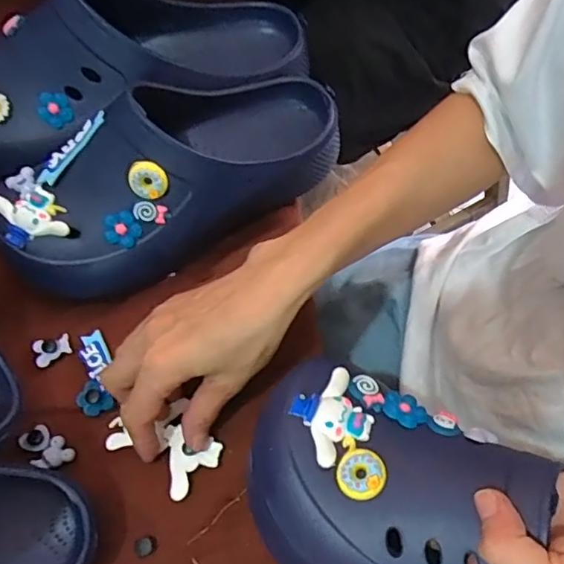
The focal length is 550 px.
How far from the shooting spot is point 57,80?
1.452 ft

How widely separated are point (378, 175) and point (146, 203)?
0.513ft

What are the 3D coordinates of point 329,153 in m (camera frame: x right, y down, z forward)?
(0.038, -0.098, 0.432)

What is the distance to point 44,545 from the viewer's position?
1.088 ft

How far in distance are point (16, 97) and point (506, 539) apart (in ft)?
1.472

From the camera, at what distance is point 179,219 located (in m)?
0.399

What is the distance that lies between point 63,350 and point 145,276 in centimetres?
7.9

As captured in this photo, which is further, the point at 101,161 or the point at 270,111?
the point at 270,111

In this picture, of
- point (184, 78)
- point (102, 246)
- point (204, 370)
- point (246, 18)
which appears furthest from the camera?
point (246, 18)

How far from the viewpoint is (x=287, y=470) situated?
0.274m

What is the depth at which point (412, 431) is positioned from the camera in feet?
0.914

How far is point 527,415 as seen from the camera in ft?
1.185

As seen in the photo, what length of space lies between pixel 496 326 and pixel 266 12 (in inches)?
13.01

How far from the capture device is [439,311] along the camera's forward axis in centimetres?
46.0

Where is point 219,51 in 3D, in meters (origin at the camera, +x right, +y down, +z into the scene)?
(-0.052, -0.200, 0.508)

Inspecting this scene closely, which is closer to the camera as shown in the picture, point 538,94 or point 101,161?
point 538,94

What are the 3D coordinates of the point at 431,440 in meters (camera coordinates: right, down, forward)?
(0.078, 0.084, 0.275)

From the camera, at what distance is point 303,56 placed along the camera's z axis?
47.3 centimetres

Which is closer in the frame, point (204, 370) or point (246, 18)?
point (204, 370)

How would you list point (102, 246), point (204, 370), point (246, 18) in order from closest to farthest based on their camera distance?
point (204, 370) < point (102, 246) < point (246, 18)

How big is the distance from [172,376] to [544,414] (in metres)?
0.246

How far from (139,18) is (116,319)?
0.247m

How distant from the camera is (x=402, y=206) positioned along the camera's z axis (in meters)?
0.355
